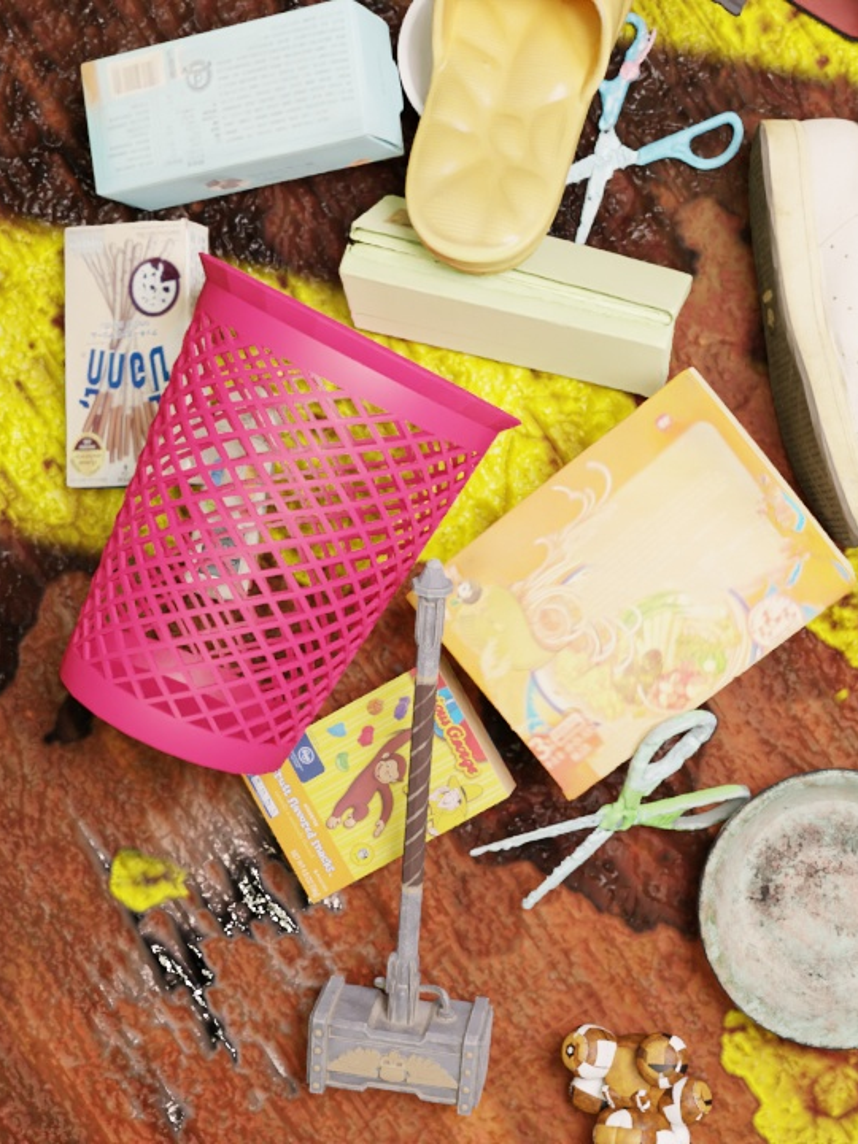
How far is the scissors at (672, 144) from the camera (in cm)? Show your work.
Edges: (581, 244), (716, 115)
Actual span across the line of sight ≈ 10.8 cm
Span in the image = √((716 - 581)² + (244 - 115)²) = 187 px
Focal length ≈ 1460 px
Depth = focal length · actual span / span in the image = 1460 · 10.8 / 187 = 84.3 cm
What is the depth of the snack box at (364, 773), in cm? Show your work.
Edges: (273, 836), (481, 721)
Actual span across the line of sight ≈ 13.6 cm
Span in the image = √((481 - 273)² + (836 - 721)²) = 238 px
Depth = focal length · actual span / span in the image = 1460 · 13.6 / 238 = 83.4 cm
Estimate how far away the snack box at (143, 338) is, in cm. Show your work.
Edges: (121, 224), (121, 487)
Actual span across the line of sight ≈ 15.1 cm
Span in the image = 487 - 224 = 263 px
Depth = focal length · actual span / span in the image = 1460 · 15.1 / 263 = 83.8 cm
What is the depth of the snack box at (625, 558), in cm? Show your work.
Edges: (492, 703), (780, 473)
Actual span across the line of sight ≈ 20.2 cm
Span in the image = √((780 - 492)² + (703 - 473)²) = 369 px
Depth = focal length · actual span / span in the image = 1460 · 20.2 / 369 = 79.9 cm
